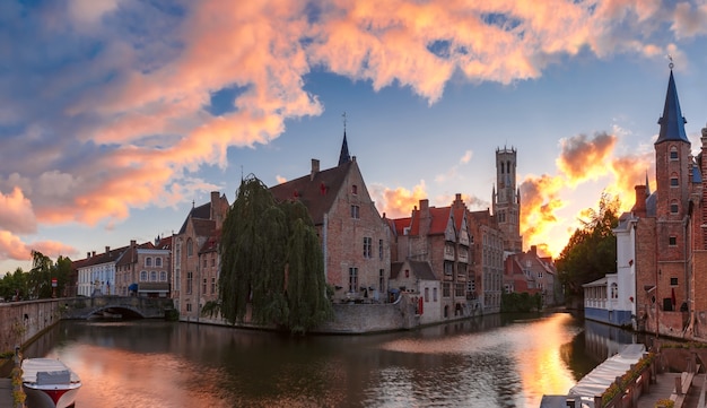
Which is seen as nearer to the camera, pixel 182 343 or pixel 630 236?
pixel 182 343

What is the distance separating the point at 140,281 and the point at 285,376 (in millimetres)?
55387

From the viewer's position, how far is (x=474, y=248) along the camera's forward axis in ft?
222

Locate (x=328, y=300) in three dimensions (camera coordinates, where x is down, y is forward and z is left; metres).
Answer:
(6.33, 40.09, 1.68)

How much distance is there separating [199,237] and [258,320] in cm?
2053

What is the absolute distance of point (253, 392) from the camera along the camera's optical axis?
68.3 ft

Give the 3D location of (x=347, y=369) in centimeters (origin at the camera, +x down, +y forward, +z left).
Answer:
(705, 2598, 27)

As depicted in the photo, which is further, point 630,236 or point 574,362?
point 630,236

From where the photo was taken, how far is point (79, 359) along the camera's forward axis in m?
29.5

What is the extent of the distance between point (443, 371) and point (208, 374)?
9.60m

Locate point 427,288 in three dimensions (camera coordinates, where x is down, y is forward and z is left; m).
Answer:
(7.18, 51.50, -6.27)

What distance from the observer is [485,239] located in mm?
68812

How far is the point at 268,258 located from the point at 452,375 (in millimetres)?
18632

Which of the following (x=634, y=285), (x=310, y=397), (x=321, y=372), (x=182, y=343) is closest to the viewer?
(x=310, y=397)

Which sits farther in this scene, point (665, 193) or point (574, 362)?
point (665, 193)

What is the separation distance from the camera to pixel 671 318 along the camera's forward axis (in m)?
37.7

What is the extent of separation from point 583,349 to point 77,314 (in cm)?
4746

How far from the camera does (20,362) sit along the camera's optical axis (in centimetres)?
2031

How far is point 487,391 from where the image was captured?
2089cm

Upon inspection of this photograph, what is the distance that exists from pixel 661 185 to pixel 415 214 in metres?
24.1

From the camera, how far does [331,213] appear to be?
47625 mm

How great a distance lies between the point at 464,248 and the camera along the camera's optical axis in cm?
6191

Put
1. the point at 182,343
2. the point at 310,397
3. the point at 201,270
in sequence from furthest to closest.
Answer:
1. the point at 201,270
2. the point at 182,343
3. the point at 310,397
